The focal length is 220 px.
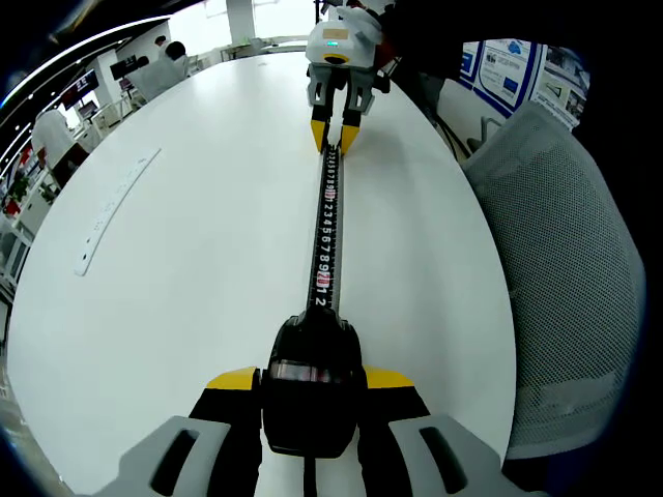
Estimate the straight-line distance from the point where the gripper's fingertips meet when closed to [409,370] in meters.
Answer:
0.082

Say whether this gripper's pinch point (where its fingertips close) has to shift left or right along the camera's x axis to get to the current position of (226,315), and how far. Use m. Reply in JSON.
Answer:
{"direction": "left", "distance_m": 0.086}

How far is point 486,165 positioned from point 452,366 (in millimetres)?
292

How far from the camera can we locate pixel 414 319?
0.560 ft

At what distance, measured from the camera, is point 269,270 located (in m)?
0.197

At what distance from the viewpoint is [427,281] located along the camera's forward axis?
0.187 meters

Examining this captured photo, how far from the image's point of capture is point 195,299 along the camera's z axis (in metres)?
0.185

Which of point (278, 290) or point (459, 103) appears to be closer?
point (278, 290)

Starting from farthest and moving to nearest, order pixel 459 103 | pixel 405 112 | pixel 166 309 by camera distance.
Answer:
pixel 459 103, pixel 405 112, pixel 166 309

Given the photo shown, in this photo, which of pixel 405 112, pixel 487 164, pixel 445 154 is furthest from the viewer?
pixel 405 112

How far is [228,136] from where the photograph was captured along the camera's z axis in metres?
0.330

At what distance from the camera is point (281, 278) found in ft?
0.634

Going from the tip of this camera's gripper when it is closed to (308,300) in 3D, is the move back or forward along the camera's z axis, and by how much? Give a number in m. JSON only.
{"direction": "forward", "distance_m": 0.063}

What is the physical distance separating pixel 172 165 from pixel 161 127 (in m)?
0.336

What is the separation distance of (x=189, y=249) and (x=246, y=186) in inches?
4.09

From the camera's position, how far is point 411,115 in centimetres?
36.0

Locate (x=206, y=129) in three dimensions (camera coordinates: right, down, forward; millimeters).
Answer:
(-243, -284, 362)

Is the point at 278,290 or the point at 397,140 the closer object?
the point at 278,290

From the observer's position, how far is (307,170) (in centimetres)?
26.3

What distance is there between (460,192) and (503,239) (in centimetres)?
8.8

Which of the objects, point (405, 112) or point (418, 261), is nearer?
point (418, 261)

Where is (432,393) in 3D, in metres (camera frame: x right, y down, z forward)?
(0.092, 0.108, 0.139)

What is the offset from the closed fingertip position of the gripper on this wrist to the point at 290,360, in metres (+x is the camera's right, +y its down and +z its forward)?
(-0.017, -0.015, -0.026)

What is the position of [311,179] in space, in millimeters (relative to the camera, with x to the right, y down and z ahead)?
(-11, -100, 253)

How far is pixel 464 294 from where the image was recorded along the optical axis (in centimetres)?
17.8

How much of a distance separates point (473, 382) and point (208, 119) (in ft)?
2.149

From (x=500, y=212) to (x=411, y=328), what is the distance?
8.34 inches
